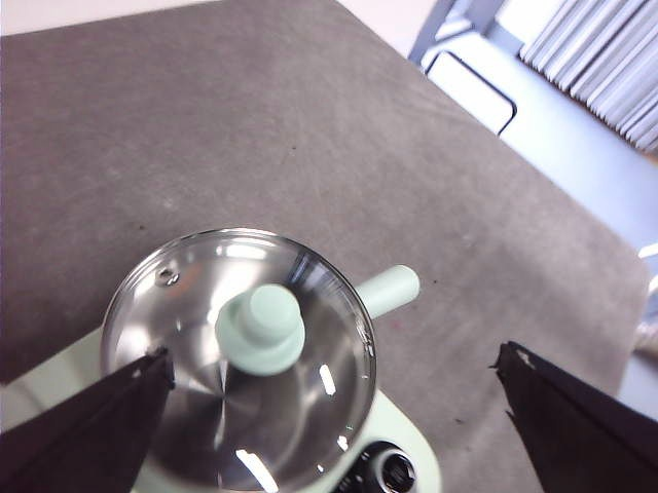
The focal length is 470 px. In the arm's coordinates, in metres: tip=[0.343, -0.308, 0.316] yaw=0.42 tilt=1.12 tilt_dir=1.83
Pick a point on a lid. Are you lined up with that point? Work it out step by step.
Lid: pixel (242, 354)
Where the gripper would land if lowered straight down: below the picture
Error right in the picture ≈ -0.015 m
Error up in the picture ≈ 0.060 m
Picture right, in the arm's axes = (cos(yaw), sin(yaw)) = (cos(0.42), sin(0.42)) = (0.913, 0.408)
Picture up, in the arm's axes = (-sin(yaw), cos(yaw)) = (-0.408, 0.913)
Move = error right · picture right + error up · picture up = -0.015 · (0.913, 0.408) + 0.060 · (-0.408, 0.913) = (-0.038, 0.049) m
Target = tip + move = (0.343, -0.308) + (-0.038, 0.049) = (0.305, -0.259) m
Distance to move = √((-0.038)² + 0.049²) = 0.062 m
Lined up (within 0.02 m)? 0.062 ≥ 0.02, so no
